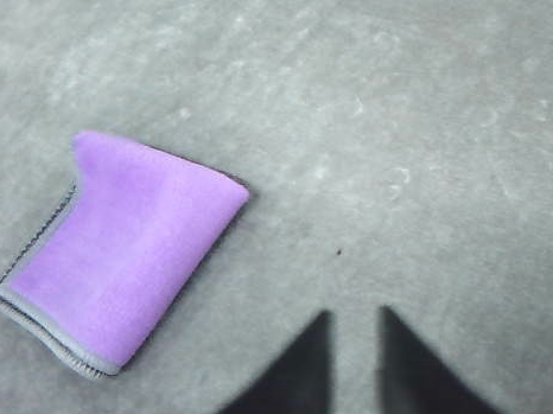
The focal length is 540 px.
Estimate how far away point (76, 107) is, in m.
0.418
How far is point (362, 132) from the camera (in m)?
0.331
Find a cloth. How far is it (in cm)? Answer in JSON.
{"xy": [124, 260], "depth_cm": 31.1}
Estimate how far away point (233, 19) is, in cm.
43.1
